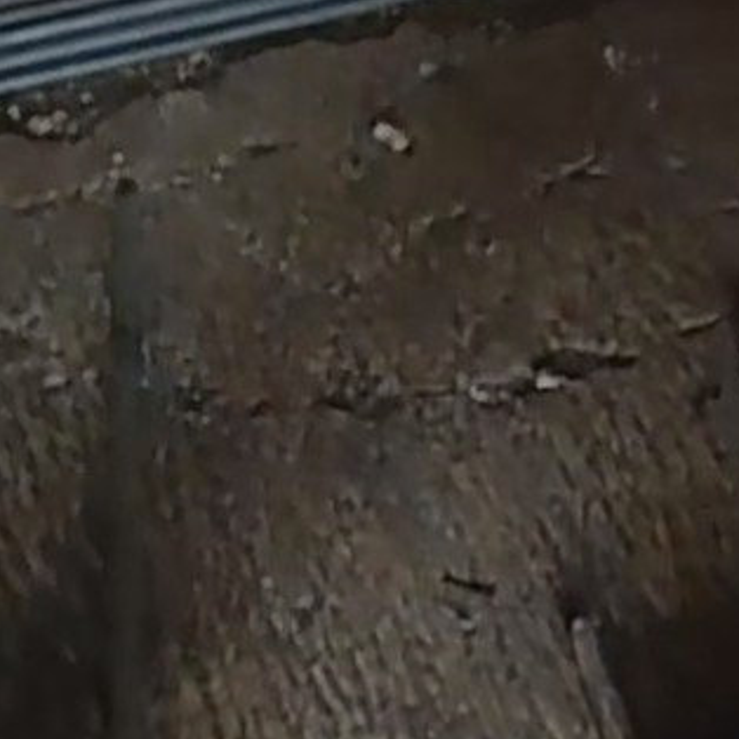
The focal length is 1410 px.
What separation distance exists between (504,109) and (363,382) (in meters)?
0.19

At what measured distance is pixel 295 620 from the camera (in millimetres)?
566

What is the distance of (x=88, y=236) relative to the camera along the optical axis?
68.0 cm

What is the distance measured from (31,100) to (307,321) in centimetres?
21.5

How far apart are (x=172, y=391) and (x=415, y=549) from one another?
0.13 meters

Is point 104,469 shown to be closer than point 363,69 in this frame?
Yes

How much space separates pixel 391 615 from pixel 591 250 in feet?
0.72

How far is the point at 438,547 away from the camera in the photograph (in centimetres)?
58.6

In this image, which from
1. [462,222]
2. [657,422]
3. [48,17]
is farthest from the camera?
[48,17]

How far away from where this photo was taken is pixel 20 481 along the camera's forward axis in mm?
602

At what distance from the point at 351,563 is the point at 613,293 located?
0.19 metres

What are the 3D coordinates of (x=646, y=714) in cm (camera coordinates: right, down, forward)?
(10.5, 13.1, 53.8)

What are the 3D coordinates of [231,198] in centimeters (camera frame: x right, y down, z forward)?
(-6.9, -8.5, 69.9)

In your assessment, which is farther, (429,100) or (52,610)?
(429,100)

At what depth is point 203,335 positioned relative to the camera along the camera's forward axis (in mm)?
651

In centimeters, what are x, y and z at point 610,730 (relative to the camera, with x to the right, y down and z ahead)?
(9.1, 13.6, 53.4)

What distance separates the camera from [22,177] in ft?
2.31

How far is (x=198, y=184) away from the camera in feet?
2.31

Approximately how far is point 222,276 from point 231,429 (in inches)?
3.45

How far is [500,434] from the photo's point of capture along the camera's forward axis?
61.9 centimetres

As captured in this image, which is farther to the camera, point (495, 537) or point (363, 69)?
point (363, 69)

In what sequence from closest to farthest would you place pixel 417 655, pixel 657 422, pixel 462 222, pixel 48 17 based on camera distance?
pixel 417 655
pixel 657 422
pixel 462 222
pixel 48 17

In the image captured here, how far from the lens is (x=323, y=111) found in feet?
2.41
